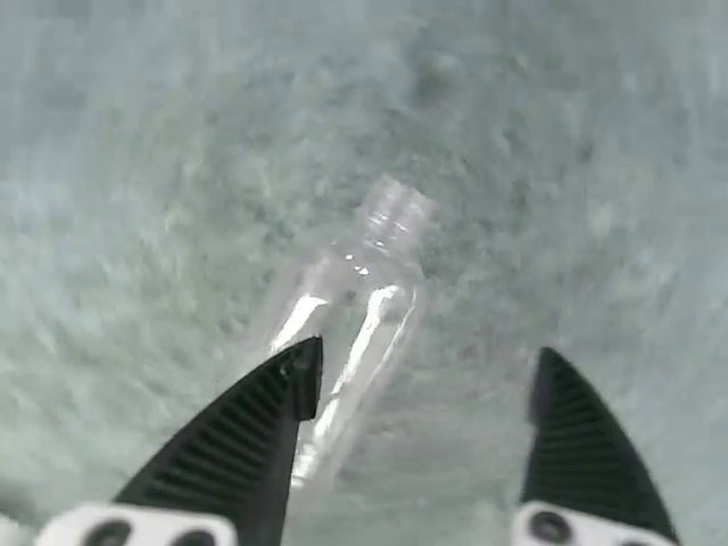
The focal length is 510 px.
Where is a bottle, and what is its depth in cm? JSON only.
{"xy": [355, 296], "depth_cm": 16.3}
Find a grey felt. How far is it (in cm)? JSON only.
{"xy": [183, 135], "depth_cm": 15.0}
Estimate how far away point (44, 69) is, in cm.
14.6
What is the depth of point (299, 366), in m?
0.119
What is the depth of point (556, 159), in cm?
15.1
